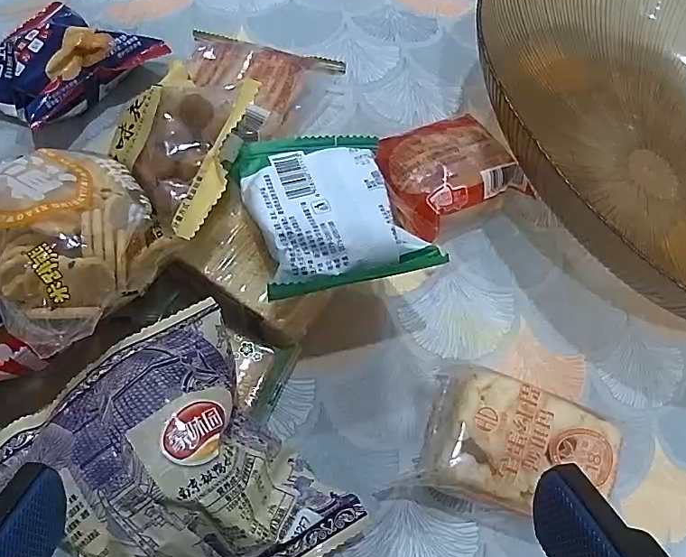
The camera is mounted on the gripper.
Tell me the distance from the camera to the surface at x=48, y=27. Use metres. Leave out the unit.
0.260
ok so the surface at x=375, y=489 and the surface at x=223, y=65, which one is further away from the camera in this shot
surface at x=223, y=65
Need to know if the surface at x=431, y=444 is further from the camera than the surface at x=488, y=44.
Nope
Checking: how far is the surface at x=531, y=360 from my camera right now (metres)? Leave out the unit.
0.238
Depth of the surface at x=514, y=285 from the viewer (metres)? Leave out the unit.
0.253
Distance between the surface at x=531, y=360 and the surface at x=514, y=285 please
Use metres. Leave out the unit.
0.037
